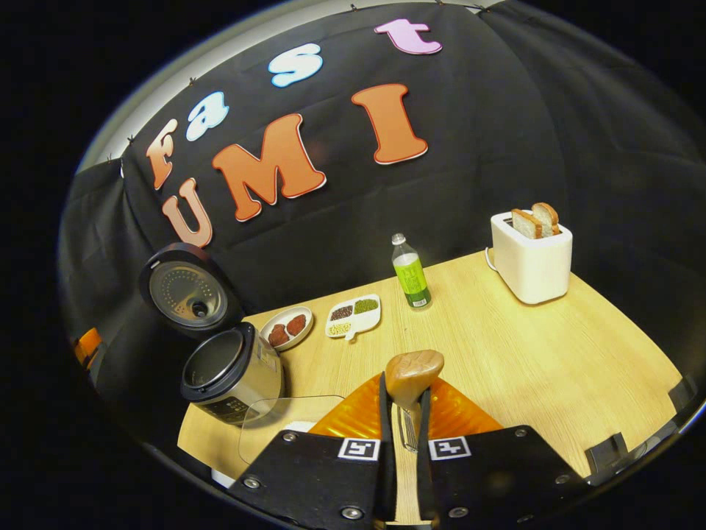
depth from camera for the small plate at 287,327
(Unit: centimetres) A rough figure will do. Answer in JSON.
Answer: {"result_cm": 71}
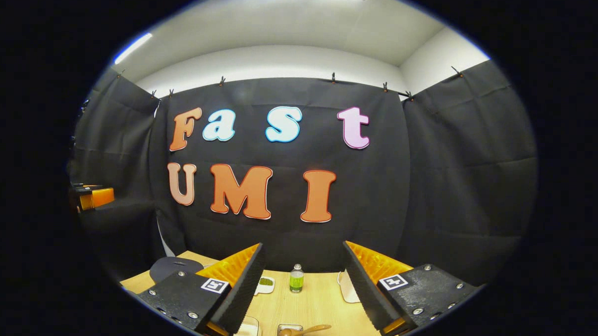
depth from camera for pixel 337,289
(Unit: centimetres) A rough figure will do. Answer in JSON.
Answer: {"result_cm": 54}
